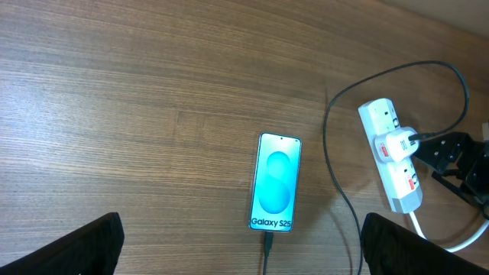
Is the white adapter at (393, 148) within a radius of 0.2 m around the gripper fingertips?

No

Before grasping the phone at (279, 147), should you move the gripper right?

Yes

What depth would a depth sensor at the camera report for the phone (meters)?

0.387 m

